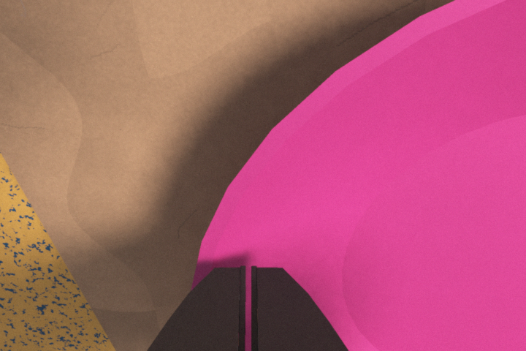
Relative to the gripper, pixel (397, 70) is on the right.
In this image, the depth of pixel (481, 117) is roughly 9.8 cm.
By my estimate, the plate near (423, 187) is 10.9 cm from the camera.
